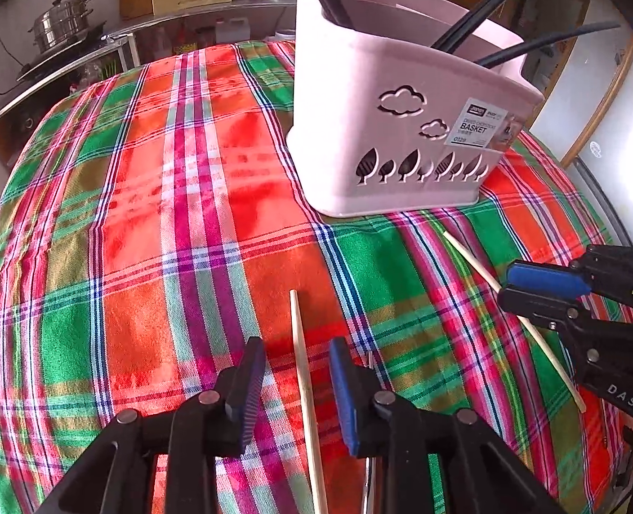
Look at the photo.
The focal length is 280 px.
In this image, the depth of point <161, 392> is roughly 10.2 cm.
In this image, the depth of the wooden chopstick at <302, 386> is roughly 11.4 cm.
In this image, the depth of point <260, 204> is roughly 16.3 cm.
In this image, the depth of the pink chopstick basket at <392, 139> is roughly 13.0 cm.
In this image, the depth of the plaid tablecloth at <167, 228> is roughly 14.5 cm.
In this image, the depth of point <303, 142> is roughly 17.2 cm.
